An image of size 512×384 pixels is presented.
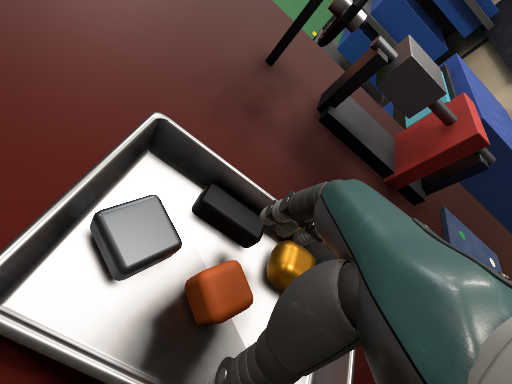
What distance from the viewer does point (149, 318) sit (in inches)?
8.21

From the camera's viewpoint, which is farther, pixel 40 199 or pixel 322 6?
pixel 322 6

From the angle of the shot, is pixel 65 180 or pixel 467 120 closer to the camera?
pixel 65 180

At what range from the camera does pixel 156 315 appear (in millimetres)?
212

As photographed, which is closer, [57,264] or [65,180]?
[57,264]

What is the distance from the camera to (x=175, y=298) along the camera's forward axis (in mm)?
225

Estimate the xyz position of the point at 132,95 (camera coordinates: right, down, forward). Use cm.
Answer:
(-12.9, -10.1, 29.5)

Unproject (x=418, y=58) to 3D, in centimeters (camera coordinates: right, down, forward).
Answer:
(23.1, -18.9, 40.0)

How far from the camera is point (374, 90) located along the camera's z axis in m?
2.860

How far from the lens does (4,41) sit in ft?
0.805

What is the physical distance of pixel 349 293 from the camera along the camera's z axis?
0.089m

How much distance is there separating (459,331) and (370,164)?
19.37 inches

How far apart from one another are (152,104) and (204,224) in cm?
14.5

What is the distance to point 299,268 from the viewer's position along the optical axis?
0.866ft

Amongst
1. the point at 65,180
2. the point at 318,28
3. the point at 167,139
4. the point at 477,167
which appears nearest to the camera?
the point at 65,180

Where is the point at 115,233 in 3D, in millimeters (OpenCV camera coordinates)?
(-96, 28, 193)

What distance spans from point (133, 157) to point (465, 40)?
291.6 cm

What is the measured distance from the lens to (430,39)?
211.7 centimetres

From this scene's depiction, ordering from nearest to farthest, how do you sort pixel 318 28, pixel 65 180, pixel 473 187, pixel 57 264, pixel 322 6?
1. pixel 57 264
2. pixel 65 180
3. pixel 473 187
4. pixel 318 28
5. pixel 322 6

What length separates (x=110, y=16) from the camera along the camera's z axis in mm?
327

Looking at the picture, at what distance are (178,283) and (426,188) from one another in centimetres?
50.9

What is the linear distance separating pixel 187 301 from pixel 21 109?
0.206 metres
